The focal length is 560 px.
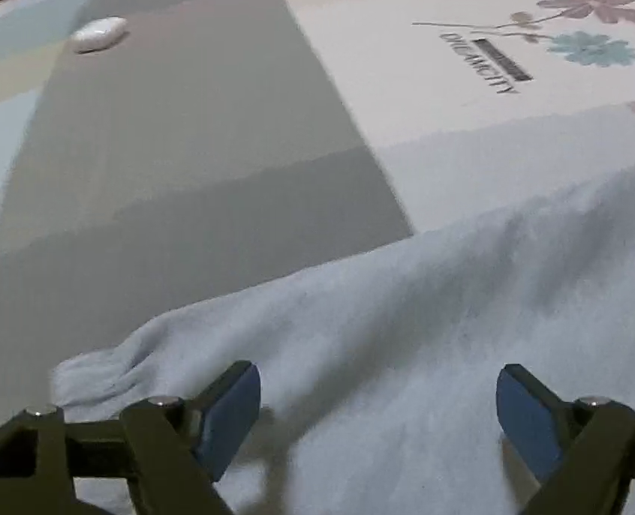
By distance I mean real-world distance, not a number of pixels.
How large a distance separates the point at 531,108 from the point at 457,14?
16.5cm

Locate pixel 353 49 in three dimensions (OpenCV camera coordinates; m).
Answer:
(0.025, -0.157, 0.402)

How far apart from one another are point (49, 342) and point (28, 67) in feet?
1.28

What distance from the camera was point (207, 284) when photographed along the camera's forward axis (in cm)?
25.1

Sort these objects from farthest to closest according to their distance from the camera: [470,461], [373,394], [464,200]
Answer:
[464,200] → [373,394] → [470,461]

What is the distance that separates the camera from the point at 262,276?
0.814ft

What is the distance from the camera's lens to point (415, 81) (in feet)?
1.17

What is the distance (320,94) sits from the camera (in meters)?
0.36

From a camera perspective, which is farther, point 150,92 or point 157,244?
point 150,92

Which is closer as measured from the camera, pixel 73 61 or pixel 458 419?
pixel 458 419

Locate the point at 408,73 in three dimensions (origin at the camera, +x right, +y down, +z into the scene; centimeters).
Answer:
(6.0, -12.5, 36.3)

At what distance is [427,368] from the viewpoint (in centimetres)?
19.8

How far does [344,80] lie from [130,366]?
0.25m

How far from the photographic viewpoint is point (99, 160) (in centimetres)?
34.3

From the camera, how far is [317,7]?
479 mm

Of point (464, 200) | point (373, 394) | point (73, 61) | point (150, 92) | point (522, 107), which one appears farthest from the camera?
point (73, 61)

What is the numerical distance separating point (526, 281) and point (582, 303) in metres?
0.03

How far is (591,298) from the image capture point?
206mm

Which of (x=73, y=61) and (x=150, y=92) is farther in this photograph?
(x=73, y=61)

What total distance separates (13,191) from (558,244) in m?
0.33

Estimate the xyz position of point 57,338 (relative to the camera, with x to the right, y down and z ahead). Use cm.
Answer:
(-12.4, 3.8, 24.3)

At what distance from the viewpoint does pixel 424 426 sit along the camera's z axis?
182 mm

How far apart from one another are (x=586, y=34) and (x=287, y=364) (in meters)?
0.37
